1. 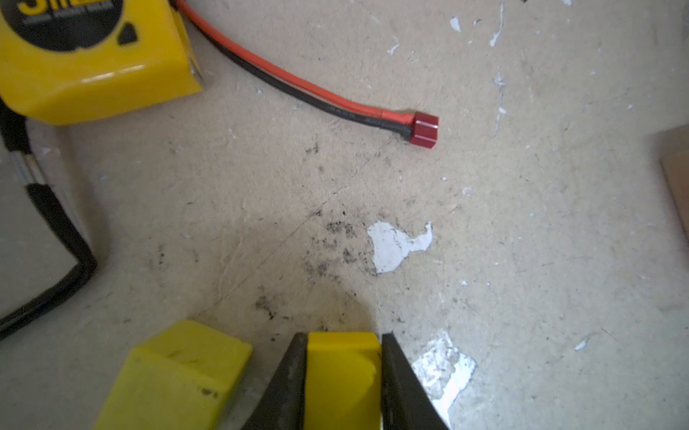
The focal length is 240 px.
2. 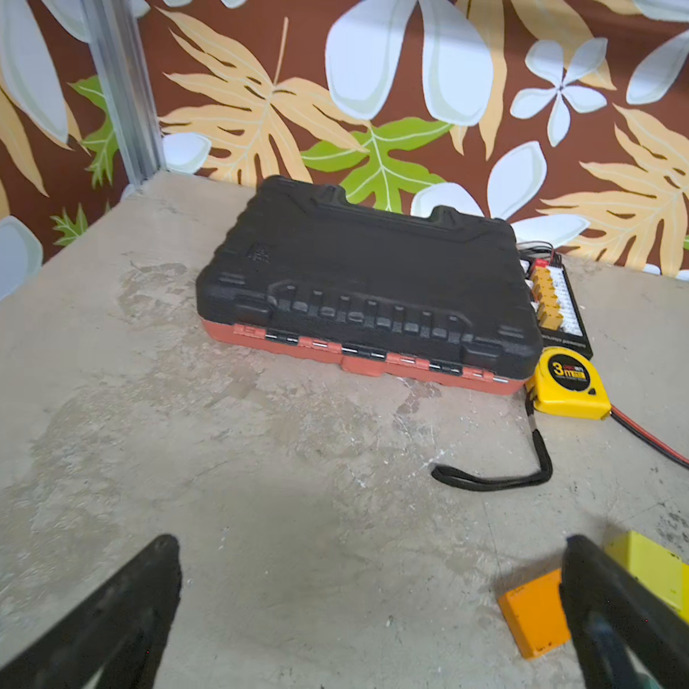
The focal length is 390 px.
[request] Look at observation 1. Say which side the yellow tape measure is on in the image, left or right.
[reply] left
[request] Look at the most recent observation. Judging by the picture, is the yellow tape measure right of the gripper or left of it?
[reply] right
